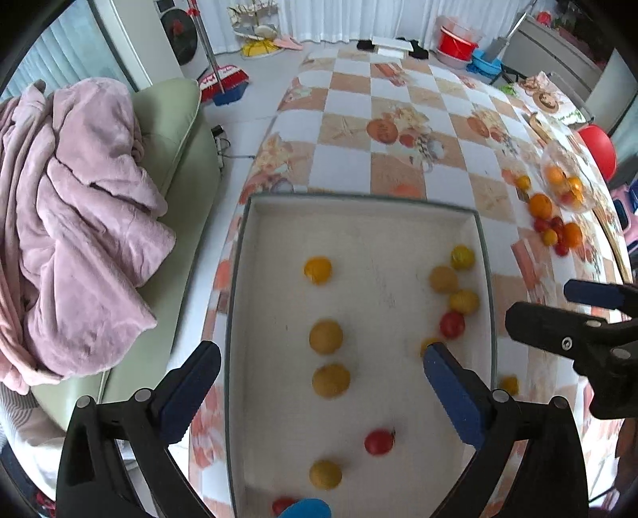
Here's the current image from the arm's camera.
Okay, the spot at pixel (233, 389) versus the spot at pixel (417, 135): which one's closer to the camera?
The spot at pixel (233, 389).
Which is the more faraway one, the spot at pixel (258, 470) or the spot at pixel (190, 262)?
The spot at pixel (190, 262).
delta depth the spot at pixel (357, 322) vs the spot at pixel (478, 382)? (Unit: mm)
124 millimetres.
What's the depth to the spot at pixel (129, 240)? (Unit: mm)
326 millimetres.
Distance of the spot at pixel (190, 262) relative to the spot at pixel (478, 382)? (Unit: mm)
757 millimetres.
